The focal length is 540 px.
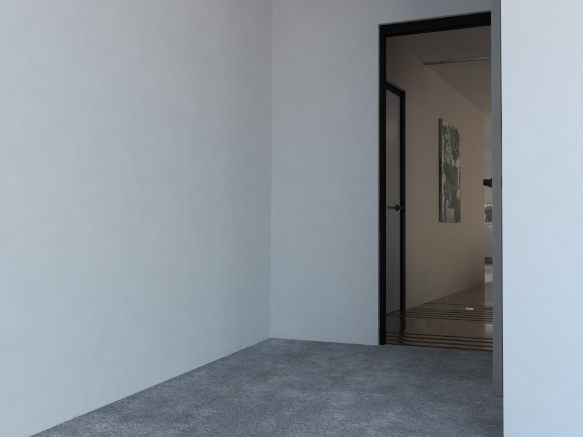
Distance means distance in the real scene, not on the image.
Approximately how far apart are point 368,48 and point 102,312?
2.31 metres

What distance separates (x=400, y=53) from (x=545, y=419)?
399 cm

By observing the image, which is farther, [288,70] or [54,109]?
[288,70]

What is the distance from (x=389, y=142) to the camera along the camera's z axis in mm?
4893

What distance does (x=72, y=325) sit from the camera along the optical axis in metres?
2.19

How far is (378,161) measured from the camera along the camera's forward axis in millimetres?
3484

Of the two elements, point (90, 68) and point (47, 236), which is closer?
point (47, 236)

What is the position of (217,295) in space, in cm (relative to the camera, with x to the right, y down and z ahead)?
(-42, 44, 314)

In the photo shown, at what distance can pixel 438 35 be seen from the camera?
4.76 metres

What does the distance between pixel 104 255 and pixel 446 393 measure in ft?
5.27

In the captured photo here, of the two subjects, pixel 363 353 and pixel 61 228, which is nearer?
pixel 61 228

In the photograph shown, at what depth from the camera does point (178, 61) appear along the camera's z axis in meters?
2.82

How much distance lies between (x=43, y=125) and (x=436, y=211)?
15.0ft

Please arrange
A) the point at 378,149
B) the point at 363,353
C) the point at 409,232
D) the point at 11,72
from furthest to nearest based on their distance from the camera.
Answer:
the point at 409,232 > the point at 378,149 > the point at 363,353 > the point at 11,72

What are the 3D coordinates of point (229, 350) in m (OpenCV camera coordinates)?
(-0.36, 0.79, 3.26)

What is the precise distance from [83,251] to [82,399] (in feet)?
1.92

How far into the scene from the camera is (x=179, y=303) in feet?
9.22

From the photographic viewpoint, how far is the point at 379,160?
3.50 meters

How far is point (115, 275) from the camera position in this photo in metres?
2.40

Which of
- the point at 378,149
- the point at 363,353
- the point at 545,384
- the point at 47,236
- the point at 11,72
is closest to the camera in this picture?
the point at 545,384

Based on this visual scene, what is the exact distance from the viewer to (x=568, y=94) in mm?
1668

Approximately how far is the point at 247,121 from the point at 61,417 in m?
2.01

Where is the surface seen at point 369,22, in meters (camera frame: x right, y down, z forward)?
(0.52, -1.29, 3.53)
